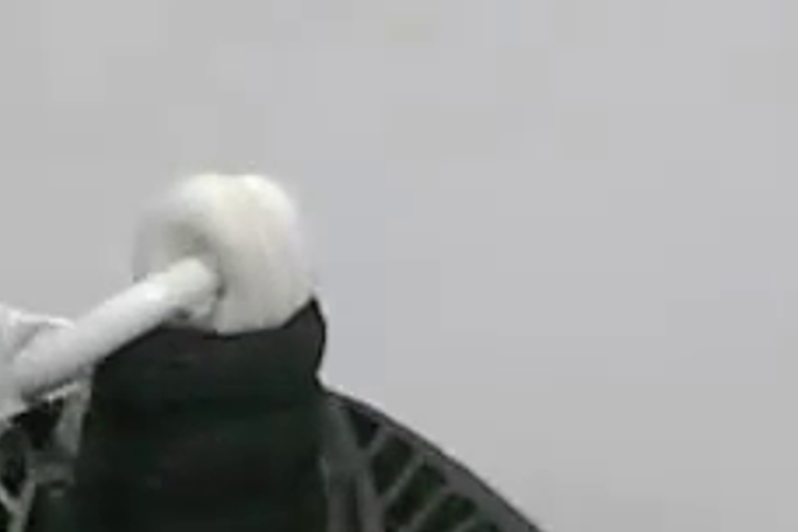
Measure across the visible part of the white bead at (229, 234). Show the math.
Actual size ≈ 1.2 cm
Opposite edges: (229, 176), (229, 330)
Size in pixels = 330 - 176 = 154 px
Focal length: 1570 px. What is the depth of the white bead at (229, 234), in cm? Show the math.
Depth = focal length × actual size / size in pixels = 1570 × 1.2 / 154 = 12.2 cm
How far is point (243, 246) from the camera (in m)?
0.122
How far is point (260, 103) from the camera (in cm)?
44.1
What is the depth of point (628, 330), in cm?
41.8
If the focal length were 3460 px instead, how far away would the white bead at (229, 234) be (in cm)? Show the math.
Depth = focal length × actual size / size in pixels = 3460 × 1.2 / 154 = 27.0 cm
